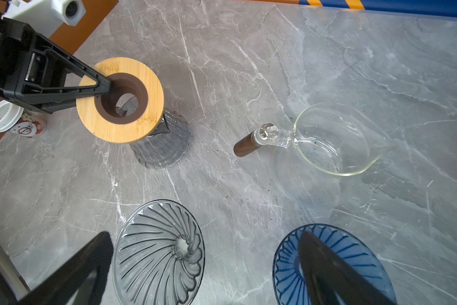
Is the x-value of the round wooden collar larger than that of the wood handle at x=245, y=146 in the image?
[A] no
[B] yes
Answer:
[A] no
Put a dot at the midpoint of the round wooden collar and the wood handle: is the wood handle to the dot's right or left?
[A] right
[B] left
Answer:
[A] right
